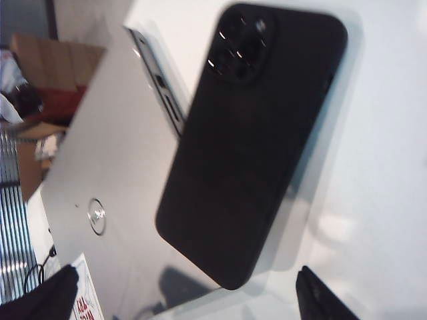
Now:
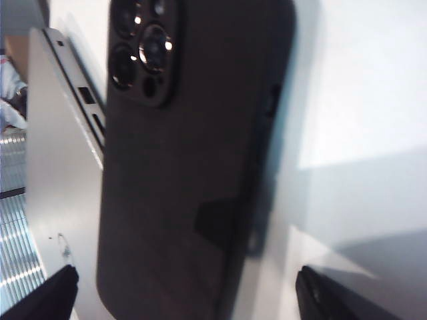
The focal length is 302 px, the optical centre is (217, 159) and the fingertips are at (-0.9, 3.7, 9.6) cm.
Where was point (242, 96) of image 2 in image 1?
[309, 79]
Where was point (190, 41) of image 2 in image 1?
[279, 47]
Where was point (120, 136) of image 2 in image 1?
[207, 105]
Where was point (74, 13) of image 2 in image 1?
[155, 19]
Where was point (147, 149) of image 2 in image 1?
[230, 113]
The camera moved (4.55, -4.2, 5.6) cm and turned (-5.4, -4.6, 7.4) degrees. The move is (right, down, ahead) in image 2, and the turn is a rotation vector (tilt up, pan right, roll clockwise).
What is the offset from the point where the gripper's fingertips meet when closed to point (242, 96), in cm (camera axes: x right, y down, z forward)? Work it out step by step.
In image 1: (309, 79)
Lens distortion: small
With the camera's turn undone = (309, 79) rotated by (5.4, 4.6, -7.4) degrees = (326, 31)
Shift in x = 326 − 242 = 84 px
Pixels from centre = 326 − 217 = 109 px
Depth = (focal length × move right − pixels from centre × move ahead) / shift = (302 × 4.55 − 109 × 5.6) / 84 = (1374.1 − 610.4) / 84 = 763.7 / 84 = 9.1 cm
Right of the camera = (x − centre x) × depth / focal length = (242 − 217) × 9.1 / 302 = 0.8 cm
Down from the camera = (y − centre y) × depth / focal length = (96 − 159) × 9.1 / 302 = -1.9 cm
From the fingertips = (right, down, depth) − fingertips = (0.8, -1.9, 9.1) − (-0.9, 3.7, 9.6) = (1.7, -5.6, -0.5) cm
Would closing now pinch that exact spot? no
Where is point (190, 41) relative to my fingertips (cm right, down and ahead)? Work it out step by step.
In image 1: (279, 47)
Lens distortion: small
With the camera's turn undone = (279, 47) rotated by (5.4, 4.6, -7.4) degrees = (290, 2)
Shift in x = 290 − 190 = 100 px
Pixels from centre = 290 − 217 = 73 px
Depth = (focal length × move right − pixels from centre × move ahead) / shift = (302 × 4.55 − 73 × 5.6) / 100 = (1374.1 − 408.8) / 100 = 965.3 / 100 = 9.7 cm
Right of the camera = (x − centre x) × depth / focal length = (190 − 217) × 9.7 / 302 = -0.9 cm
Down from the camera = (y − centre y) × depth / focal length = (41 − 159) × 9.7 / 302 = -3.8 cm
From the fingertips = (right, down, depth) − fingertips = (-0.9, -3.8, 9.7) − (-0.9, 3.7, 9.6) = (0.0, -7.5, 0.1) cm
Would closing now pinch that exact spot? no
